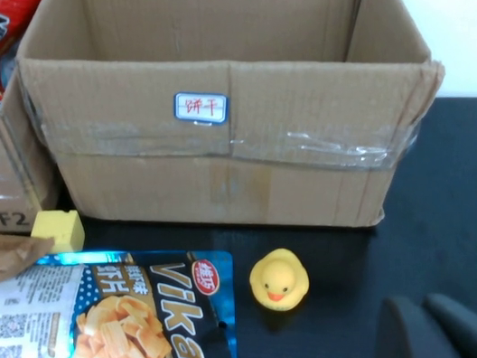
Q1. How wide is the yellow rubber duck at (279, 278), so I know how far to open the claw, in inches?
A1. 2 inches

